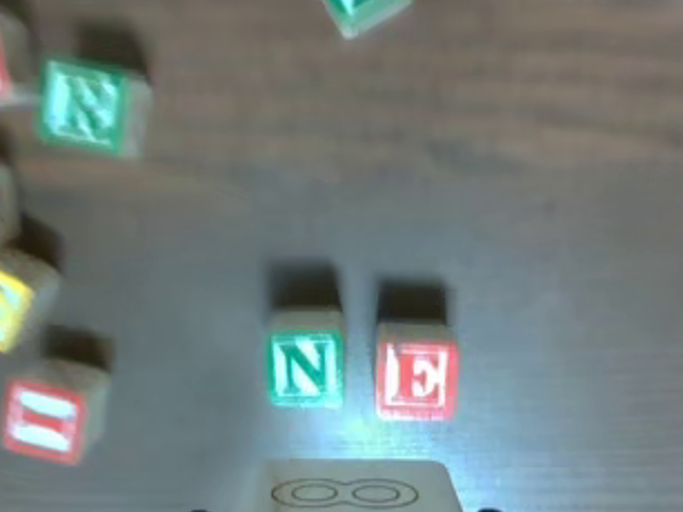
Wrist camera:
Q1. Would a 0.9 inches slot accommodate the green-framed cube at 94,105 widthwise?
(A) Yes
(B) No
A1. (B)

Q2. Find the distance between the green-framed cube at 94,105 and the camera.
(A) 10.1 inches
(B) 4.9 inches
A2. (A)

